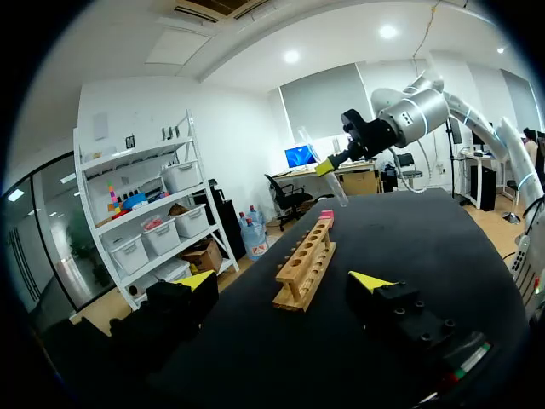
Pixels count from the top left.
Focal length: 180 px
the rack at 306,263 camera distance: 32.1 centimeters
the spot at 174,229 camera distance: 128.2 centimeters
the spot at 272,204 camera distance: 317.9 centimeters
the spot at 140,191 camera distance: 117.3 centimeters
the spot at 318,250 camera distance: 43.6 centimeters
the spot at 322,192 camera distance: 297.0 centimeters
